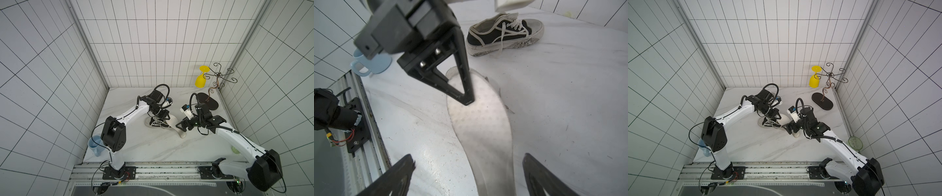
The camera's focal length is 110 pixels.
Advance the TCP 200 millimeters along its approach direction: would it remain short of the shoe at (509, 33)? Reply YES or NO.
YES
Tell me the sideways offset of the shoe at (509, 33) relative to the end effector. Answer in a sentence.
Seen from the wrist camera, the shoe at (509, 33) is offset from the fingertips by 123 millimeters right.
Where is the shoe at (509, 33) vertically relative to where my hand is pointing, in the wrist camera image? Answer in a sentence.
In gripper coordinates, the vertical delta from the gripper's pointing axis to the shoe at (509, 33) is 100 millimeters up.
